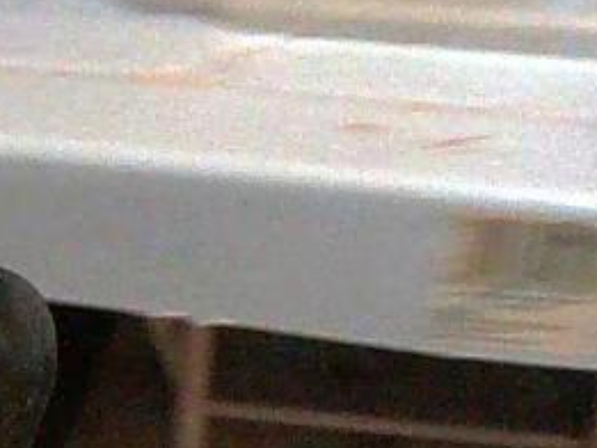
Prompt: Camera distance of the point at 492,179?
Response: around 18.1 centimeters

Prompt: What distance is the point at 307,17 from the camera at?
Response: around 24.1 centimeters

Prompt: Could you work out the distance between the point at 385,209 and the point at 307,17?
Response: around 7.9 centimeters

Prompt: Say the depth of the point at 563,120.
Response: around 20.3 centimeters

Prompt: Estimate the distance that separates the point at 492,179 and the point at 563,120.
Response: around 3.2 centimeters

